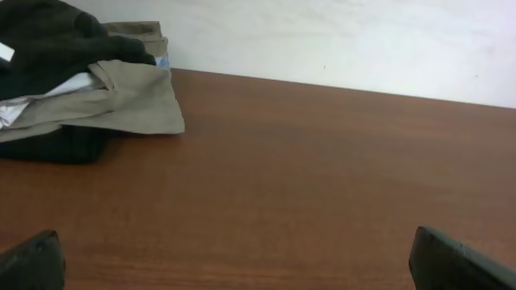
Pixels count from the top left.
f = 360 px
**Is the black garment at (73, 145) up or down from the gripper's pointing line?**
down

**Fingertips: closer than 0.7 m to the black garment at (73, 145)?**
yes

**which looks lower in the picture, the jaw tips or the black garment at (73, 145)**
the jaw tips

